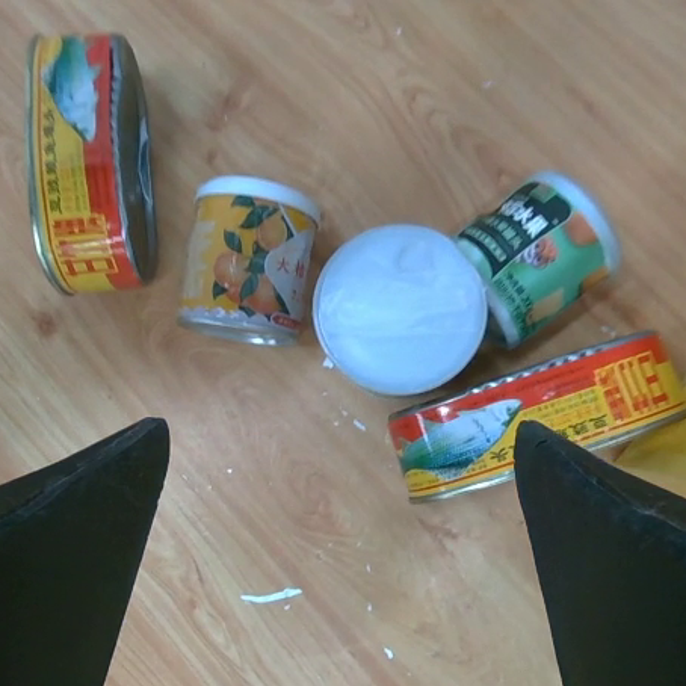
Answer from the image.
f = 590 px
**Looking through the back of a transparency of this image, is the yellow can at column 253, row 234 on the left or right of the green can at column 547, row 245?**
right

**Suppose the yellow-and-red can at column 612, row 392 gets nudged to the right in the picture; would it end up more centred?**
no

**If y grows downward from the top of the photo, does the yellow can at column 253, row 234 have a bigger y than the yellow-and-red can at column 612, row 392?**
no

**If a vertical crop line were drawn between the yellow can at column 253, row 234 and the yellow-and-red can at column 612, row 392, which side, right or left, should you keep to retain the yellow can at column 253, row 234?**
left

